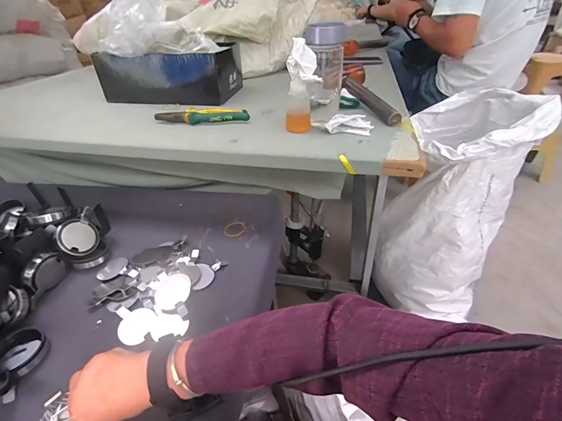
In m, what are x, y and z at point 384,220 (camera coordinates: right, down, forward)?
(0.314, 0.032, 0.925)

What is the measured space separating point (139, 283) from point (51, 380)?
0.551 ft

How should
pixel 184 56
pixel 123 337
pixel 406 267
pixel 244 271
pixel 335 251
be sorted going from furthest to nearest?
1. pixel 335 251
2. pixel 406 267
3. pixel 184 56
4. pixel 244 271
5. pixel 123 337

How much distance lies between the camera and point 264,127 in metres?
0.617

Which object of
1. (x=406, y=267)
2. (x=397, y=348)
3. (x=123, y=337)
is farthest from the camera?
(x=406, y=267)

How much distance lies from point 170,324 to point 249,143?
1.098 ft

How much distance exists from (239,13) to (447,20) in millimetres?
653

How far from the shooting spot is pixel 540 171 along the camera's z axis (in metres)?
1.619

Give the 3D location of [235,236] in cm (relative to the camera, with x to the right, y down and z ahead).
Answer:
(-9.5, 5.4, 62.8)

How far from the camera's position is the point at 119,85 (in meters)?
0.779

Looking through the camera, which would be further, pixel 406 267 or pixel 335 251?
pixel 335 251

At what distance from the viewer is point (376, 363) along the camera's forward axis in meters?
0.240

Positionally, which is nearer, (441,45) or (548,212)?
(441,45)

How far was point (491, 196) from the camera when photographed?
755 mm

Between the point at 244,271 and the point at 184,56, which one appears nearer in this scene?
the point at 244,271

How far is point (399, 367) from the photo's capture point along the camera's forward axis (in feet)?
0.749

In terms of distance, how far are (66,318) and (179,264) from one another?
0.614 ft

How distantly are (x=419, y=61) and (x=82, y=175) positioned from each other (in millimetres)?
1246

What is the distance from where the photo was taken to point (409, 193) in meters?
0.828

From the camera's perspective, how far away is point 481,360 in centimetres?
19.3

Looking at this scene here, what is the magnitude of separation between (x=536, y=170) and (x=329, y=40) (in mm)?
1704

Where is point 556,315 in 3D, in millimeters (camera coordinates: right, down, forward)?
(908, 345, 999)

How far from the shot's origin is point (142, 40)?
2.217 feet
